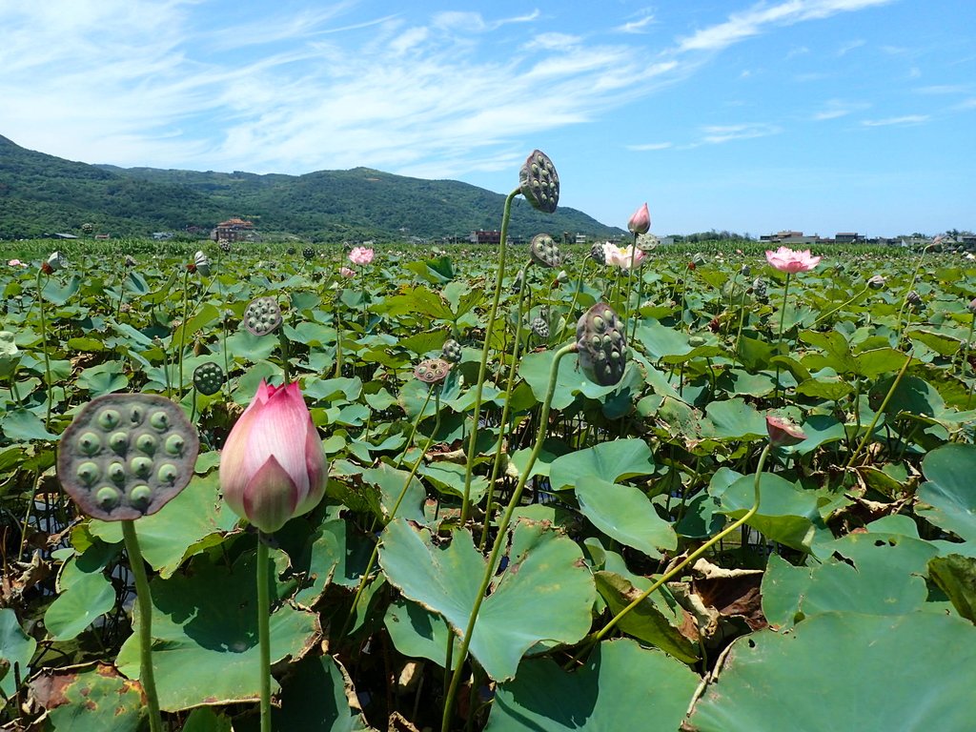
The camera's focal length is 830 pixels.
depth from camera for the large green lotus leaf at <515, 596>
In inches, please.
Approximately 40.2 inches.
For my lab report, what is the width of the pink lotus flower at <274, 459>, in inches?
Somewhere near 3.3 inches.
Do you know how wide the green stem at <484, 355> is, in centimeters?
roughly 0.9 centimeters
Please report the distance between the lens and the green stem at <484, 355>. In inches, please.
Looks like 41.6 inches.
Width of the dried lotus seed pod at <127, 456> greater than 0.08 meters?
yes
